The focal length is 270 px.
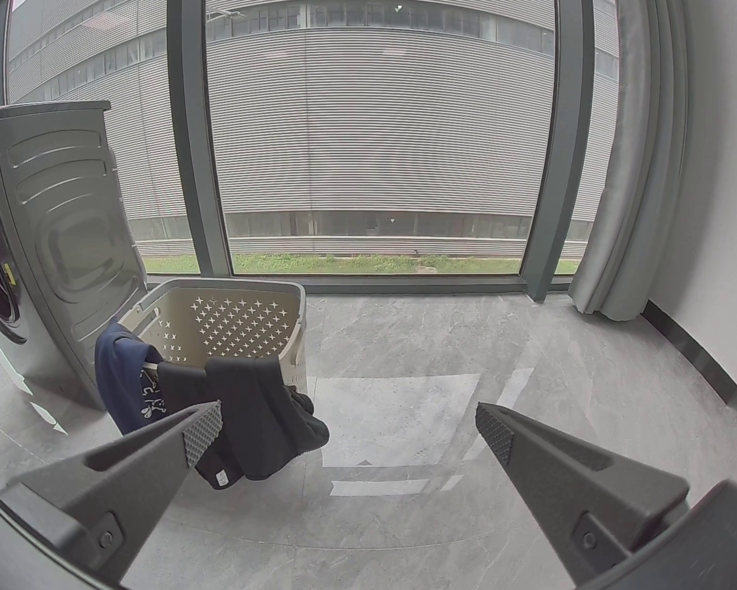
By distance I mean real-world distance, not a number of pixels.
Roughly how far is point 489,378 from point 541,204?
2.697 ft

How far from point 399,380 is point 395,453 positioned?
243mm

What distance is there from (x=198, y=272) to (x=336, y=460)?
42.70 inches

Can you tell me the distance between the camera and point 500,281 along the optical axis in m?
1.28

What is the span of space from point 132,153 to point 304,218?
85.8cm

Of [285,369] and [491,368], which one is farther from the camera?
[491,368]

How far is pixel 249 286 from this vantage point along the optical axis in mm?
594

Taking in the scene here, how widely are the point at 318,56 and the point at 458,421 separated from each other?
1.27 m

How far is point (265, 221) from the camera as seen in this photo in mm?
1103

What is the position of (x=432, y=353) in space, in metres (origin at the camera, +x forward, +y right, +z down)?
(0.935, 0.219, 0.202)

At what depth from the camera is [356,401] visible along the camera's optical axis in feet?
2.48

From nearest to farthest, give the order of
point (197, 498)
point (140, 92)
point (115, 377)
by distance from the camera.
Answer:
point (115, 377), point (197, 498), point (140, 92)

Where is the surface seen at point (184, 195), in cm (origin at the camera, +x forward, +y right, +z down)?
(84.8, -68.9, -36.5)

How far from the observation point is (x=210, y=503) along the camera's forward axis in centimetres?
46.3

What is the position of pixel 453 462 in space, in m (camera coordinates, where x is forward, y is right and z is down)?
(0.604, 0.209, 0.407)

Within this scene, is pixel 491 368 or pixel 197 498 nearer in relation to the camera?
pixel 197 498

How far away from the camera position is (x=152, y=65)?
0.65 meters

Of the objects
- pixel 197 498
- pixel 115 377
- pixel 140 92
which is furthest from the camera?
pixel 140 92

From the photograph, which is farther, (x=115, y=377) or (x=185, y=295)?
(x=185, y=295)

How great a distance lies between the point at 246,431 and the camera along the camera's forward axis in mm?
409

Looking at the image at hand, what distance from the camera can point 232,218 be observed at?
1.08m

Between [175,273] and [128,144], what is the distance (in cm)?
66.7

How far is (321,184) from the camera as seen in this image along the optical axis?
1036 millimetres
